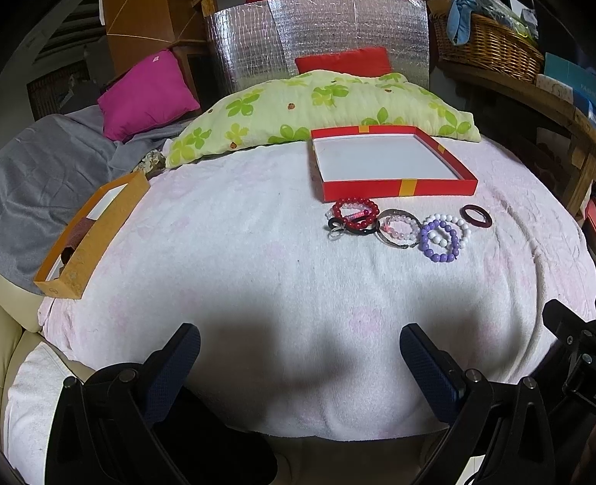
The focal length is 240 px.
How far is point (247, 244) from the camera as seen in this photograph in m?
0.299

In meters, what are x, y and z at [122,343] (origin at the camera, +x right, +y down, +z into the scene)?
(-0.224, 0.124, 0.217)

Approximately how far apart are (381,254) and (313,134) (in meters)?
0.367

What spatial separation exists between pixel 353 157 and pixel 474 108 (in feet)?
3.367

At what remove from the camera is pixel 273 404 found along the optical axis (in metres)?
0.183

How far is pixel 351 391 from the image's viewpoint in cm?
17.3

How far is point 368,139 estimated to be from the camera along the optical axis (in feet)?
1.577

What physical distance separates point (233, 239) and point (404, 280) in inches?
8.62

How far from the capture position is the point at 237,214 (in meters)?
0.349

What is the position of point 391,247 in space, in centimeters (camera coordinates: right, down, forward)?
(10.9, 0.5, 25.8)

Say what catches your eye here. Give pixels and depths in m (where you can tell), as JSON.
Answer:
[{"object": "orange cardboard tray", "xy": [91, 232]}, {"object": "dark maroon ring", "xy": [476, 215]}, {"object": "metal bangle", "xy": [402, 228]}, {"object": "purple bead bracelet", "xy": [439, 240]}, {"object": "shallow red box", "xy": [398, 186], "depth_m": 0.307}, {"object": "red bead bracelet", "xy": [355, 213]}]

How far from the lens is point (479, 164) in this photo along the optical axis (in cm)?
39.5

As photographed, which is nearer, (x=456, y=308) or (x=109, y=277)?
(x=456, y=308)

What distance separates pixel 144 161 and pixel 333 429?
76.1 centimetres

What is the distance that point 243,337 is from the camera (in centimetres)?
21.3

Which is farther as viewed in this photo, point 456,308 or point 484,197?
point 484,197

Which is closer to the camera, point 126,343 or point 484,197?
point 126,343

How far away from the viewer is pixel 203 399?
0.190 m
